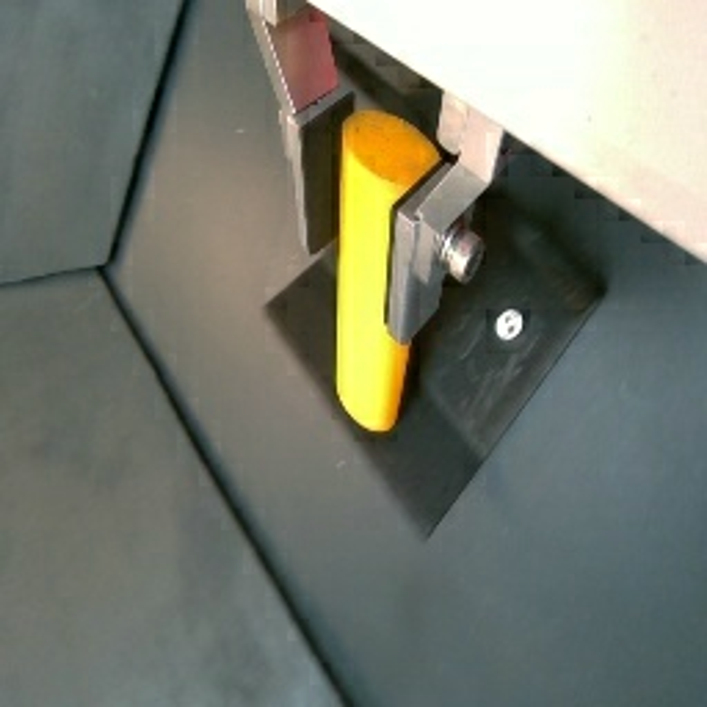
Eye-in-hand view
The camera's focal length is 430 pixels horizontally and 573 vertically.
distance camera the peg @ x=368, y=332
Report lengths in centimetres.
Answer: 16.2 cm, roughly.
Please compute the straight-line distance between the peg @ x=368, y=332 and the spot at x=17, y=225. Report lengths in centimetres.
Answer: They're about 33.5 cm apart.
How far is the spot at x=95, y=631 from me, looking through this camera (centimetres)?
Answer: Roughly 27.3 cm from the viewpoint.
Distance of the spot at x=393, y=156 from the lens (centimetres)?
Answer: I'd say 12.9 cm.
